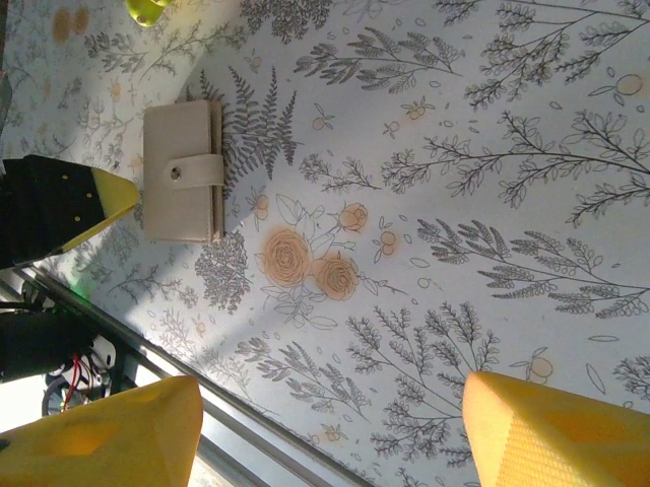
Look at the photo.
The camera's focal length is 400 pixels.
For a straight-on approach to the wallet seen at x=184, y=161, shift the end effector 0.105 m to the left and 0.003 m up.
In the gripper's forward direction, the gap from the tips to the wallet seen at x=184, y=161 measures 0.219 m.
